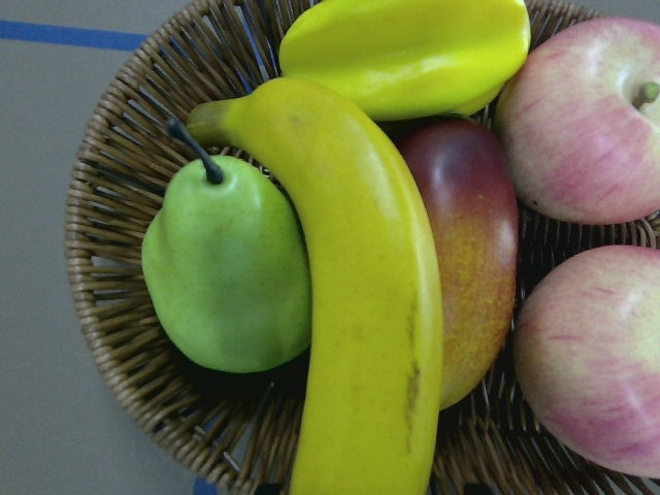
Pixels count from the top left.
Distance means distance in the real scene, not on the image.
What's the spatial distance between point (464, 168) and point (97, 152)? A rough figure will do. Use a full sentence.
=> The real-world distance between point (464, 168) and point (97, 152) is approximately 141 mm.
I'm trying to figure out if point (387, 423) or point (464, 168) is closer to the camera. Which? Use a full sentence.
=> Between point (387, 423) and point (464, 168), the one more in the foreground is point (387, 423).
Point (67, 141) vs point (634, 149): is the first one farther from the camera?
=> yes
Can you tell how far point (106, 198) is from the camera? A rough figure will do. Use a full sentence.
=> Point (106, 198) appears at a camera distance of 189 mm.
